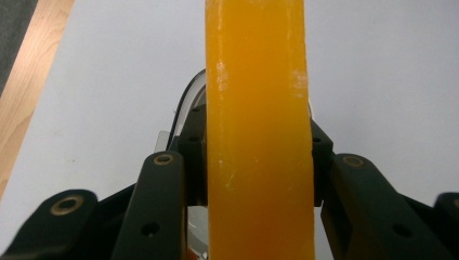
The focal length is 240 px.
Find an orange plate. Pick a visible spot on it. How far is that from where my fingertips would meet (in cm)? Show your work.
Where the fingertips would meet: at (240, 119), depth ≈ 10.8 cm
Orange plate: at (259, 134), depth ≈ 7.5 cm
Ahead = object depth − fingertip depth = 7.5 − 10.8 = -3.3 cm
Right of the fingertips ≈ 0.5 cm
Down from the fingertips ≈ 0.6 cm
Straight-line distance = √(ahead² + right² + down²) = √((-3.3)² + 0.5² + 0.6²) = 3.4 cm
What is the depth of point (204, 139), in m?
0.086
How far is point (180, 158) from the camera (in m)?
0.078
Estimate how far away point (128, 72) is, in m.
0.217
